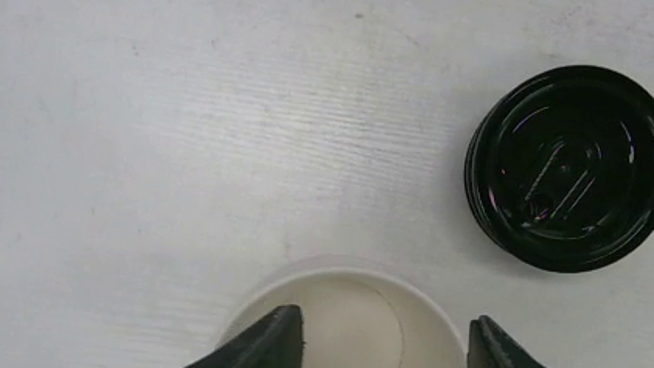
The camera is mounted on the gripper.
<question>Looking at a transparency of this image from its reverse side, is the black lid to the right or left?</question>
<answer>left</answer>
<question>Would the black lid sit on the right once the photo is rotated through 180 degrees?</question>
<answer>no</answer>
